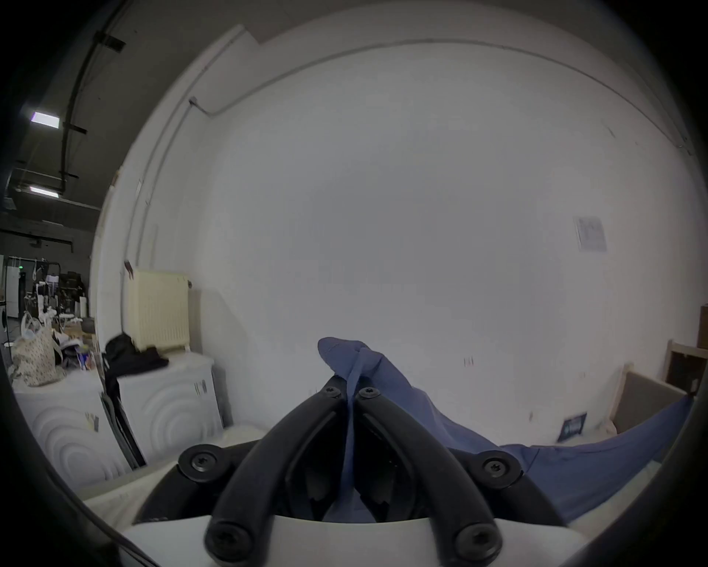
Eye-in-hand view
Query: What's the z-distance of the point at (396,129) from the camera in centimetres?
Result: around 81.4 cm
Query: how much farther is the point at (242,122) compared to the point at (399,350)
(Unit: centimetres)
Result: around 43.7 cm
Query: So is the point at (200,334) further from the camera than 50 cm, would you say? Answer yes or no.
Result: yes
